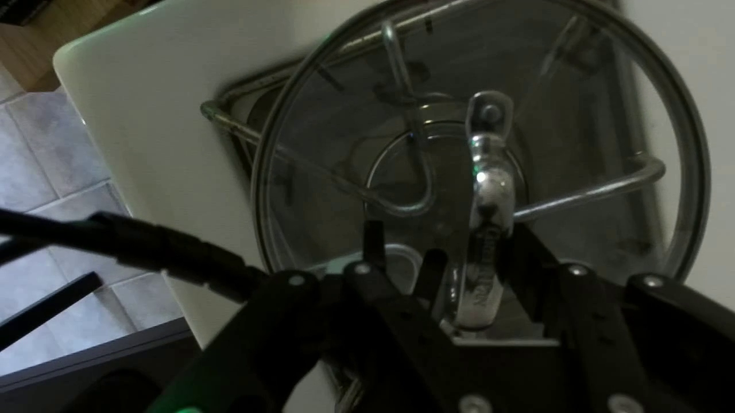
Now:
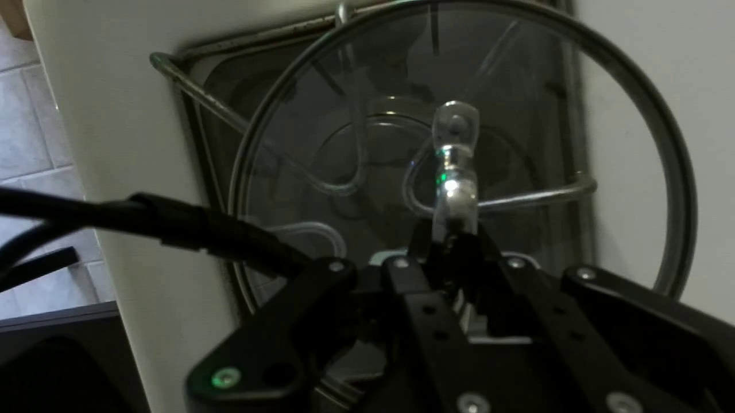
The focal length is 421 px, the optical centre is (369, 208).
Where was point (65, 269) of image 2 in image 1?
[91, 294]
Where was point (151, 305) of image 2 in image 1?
hidden
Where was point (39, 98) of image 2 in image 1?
[30, 130]
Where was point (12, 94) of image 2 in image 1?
[2, 131]
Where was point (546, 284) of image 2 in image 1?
on the gripper
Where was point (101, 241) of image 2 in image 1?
[174, 289]
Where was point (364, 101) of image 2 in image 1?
[415, 115]
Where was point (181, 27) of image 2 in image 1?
[219, 69]
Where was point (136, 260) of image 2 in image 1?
[210, 301]
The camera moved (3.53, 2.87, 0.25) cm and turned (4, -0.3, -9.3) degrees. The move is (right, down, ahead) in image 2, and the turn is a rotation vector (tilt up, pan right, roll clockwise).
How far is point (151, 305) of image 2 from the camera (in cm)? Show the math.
Same point in image 1: hidden, so can't triangulate
Depth by eye ≈ 27.0 cm
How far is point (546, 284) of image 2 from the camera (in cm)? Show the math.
Same point in image 1: it moves with the camera, so can't triangulate
Depth by eye ≈ 11.6 cm
